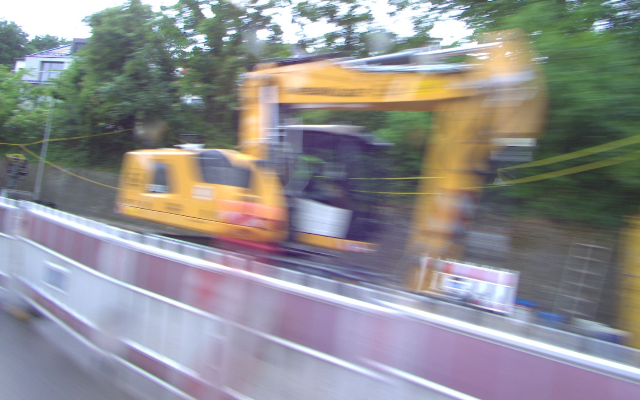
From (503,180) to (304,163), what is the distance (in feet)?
11.3

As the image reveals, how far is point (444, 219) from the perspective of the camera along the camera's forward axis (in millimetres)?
3923

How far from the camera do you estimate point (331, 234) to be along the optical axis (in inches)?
216

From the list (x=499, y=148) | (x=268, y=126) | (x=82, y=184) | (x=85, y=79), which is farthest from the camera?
(x=82, y=184)

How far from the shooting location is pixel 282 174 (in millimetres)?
5637

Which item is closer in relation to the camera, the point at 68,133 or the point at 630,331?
the point at 630,331

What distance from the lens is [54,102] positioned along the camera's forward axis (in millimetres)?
16835

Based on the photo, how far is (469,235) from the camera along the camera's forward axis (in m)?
3.69

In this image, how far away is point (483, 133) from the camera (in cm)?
381

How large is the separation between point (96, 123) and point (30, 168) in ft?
15.1

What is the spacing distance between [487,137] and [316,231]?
2831 millimetres

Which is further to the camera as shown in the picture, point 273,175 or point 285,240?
point 285,240

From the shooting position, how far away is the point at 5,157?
18.6 meters

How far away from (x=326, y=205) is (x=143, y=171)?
301cm

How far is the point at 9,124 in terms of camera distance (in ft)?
58.7

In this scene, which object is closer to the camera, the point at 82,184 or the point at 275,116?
the point at 275,116

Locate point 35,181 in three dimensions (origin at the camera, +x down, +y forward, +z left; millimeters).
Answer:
(-806, 17467, 13205)

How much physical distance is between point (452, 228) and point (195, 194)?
335cm

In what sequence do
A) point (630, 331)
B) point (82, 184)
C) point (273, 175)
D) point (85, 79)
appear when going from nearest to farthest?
point (273, 175) → point (630, 331) → point (85, 79) → point (82, 184)

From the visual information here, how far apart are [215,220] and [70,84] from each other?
16219mm

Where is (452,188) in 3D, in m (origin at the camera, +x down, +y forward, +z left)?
(-0.11, 3.92, -1.44)

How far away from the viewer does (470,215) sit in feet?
12.7

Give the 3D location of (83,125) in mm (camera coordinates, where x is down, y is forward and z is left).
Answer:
(-3047, 16002, 10089)
